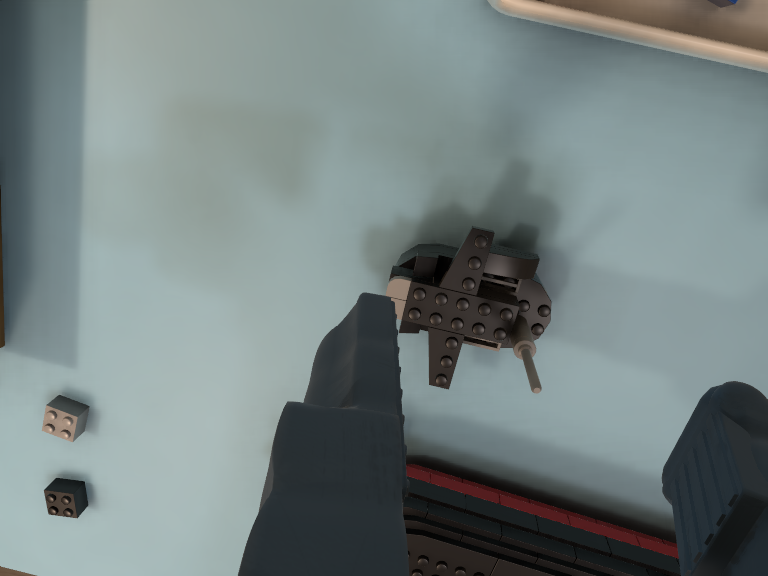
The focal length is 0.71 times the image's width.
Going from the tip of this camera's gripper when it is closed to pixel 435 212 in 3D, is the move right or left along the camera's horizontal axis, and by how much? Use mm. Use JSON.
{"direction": "right", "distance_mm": 20}

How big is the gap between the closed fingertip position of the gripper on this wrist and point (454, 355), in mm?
62

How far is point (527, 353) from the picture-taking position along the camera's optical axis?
0.610 feet

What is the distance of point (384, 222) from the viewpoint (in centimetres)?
22.0

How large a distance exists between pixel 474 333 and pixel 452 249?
36 mm

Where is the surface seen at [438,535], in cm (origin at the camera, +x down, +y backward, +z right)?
(10.1, -22.4, 2.2)

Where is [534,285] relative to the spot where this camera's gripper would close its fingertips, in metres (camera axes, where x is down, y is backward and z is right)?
(-0.018, -0.056, 0.056)

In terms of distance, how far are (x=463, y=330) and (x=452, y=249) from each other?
0.112ft

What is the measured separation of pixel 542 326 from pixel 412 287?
54 mm

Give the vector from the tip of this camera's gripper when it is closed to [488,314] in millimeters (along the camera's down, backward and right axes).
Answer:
(-7, -47, 37)

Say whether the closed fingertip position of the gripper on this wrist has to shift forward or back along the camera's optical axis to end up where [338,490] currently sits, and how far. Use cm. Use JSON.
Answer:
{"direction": "back", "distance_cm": 7.3}

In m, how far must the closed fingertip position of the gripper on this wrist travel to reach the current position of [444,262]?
0.067

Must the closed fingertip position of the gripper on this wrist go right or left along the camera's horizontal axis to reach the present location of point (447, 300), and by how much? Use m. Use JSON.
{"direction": "right", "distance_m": 0.022}

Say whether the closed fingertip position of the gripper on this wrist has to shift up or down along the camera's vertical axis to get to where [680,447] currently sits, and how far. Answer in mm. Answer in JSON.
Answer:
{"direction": "down", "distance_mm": 24}

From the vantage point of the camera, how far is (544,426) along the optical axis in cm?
24.5

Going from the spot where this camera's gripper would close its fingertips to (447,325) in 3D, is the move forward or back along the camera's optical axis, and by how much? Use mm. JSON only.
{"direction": "forward", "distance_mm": 52}

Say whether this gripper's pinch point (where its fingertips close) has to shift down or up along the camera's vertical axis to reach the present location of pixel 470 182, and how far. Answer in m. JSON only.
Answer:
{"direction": "up", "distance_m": 0.058}

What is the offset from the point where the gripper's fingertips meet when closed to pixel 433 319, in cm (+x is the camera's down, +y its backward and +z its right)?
(-0.6, -5.0, 1.8)

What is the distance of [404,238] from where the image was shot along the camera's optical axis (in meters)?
0.222

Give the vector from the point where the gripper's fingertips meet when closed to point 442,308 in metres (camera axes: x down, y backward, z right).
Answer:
(-0.010, -0.050, 0.021)
